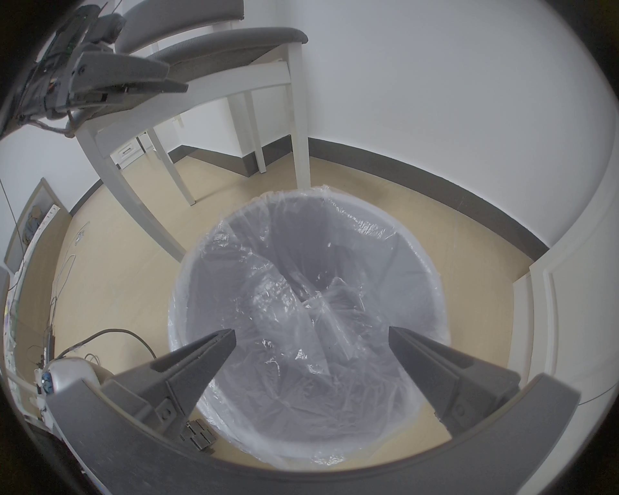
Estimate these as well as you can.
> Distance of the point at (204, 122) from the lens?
0.568m
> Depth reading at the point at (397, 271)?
0.163m
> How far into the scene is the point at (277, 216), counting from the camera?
0.192m
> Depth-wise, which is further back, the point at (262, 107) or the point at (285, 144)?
the point at (285, 144)
